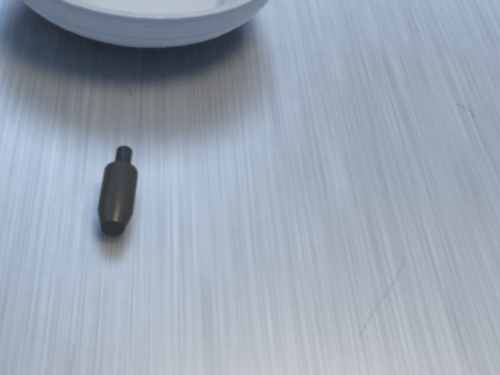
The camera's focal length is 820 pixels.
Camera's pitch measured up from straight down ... 45°
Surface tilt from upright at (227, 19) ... 9°
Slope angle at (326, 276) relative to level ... 0°
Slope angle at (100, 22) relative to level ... 82°
